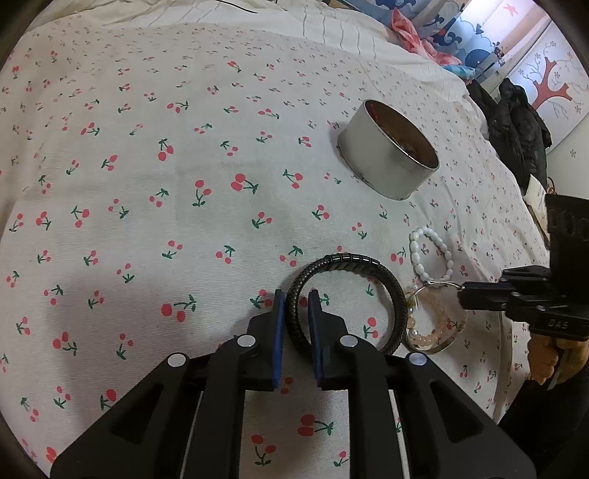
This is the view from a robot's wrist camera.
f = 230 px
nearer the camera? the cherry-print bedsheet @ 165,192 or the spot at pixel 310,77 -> the cherry-print bedsheet @ 165,192
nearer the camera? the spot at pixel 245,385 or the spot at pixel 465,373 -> the spot at pixel 245,385
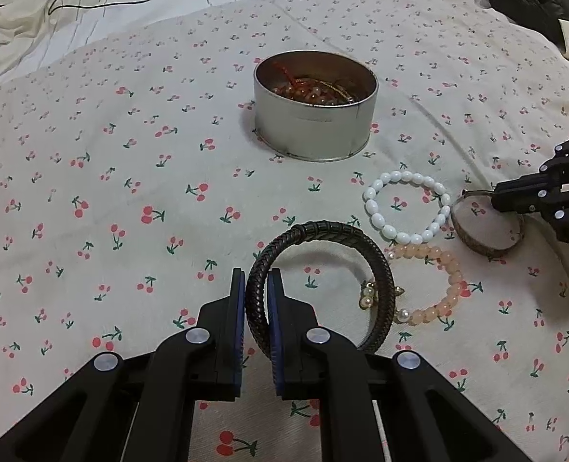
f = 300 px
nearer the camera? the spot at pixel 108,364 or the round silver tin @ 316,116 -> the spot at pixel 108,364
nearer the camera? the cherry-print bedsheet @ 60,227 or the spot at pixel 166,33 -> the cherry-print bedsheet @ 60,227
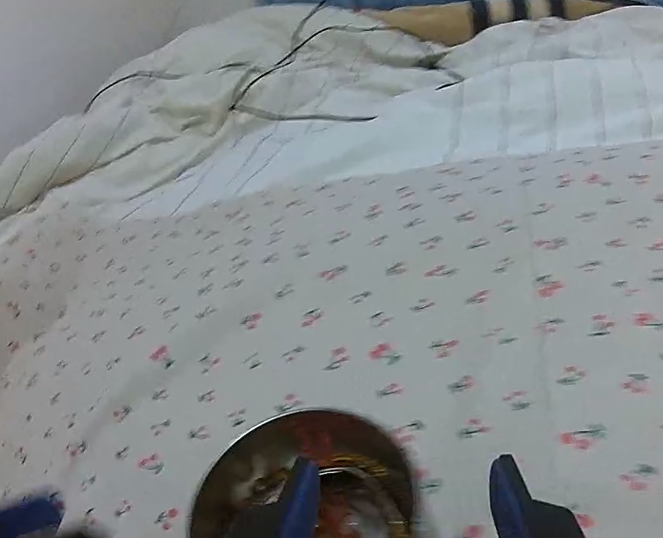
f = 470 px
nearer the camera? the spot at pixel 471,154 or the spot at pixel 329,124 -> the spot at pixel 471,154
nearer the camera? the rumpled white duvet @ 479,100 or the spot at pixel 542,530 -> the spot at pixel 542,530
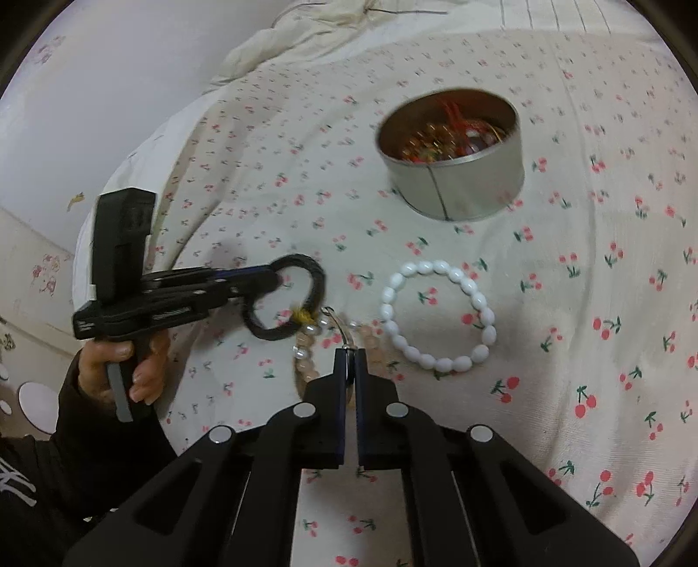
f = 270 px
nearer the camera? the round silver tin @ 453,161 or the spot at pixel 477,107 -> the round silver tin @ 453,161
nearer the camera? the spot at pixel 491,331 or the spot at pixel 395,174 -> the spot at pixel 491,331
